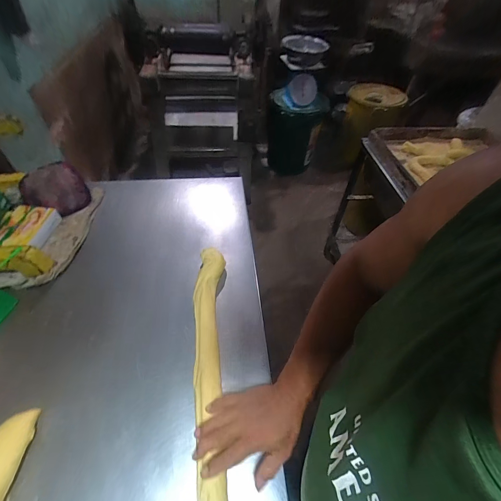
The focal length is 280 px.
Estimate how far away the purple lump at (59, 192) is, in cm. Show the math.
Edges: (19, 189), (89, 189)
Physical size ~ 20.1 cm
Size in the image = 89 - 19 = 70 px
Distance = focal length * physical size / size in the image = 280 * 20.1 / 70 = 80.4 cm
